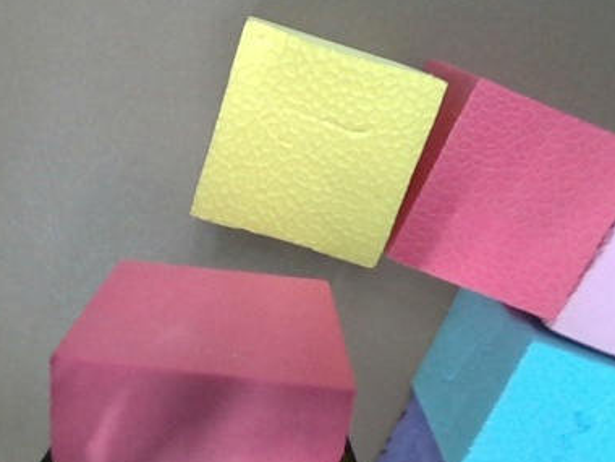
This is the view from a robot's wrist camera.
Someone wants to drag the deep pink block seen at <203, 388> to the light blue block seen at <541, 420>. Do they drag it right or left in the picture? right
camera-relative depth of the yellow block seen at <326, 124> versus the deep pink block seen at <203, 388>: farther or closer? farther
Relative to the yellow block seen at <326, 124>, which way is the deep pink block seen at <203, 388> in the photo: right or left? left
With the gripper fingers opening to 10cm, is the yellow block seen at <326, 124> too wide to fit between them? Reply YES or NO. NO
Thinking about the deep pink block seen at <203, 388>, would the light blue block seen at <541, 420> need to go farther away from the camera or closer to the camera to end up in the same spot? closer
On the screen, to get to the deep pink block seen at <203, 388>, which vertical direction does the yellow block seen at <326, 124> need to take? down
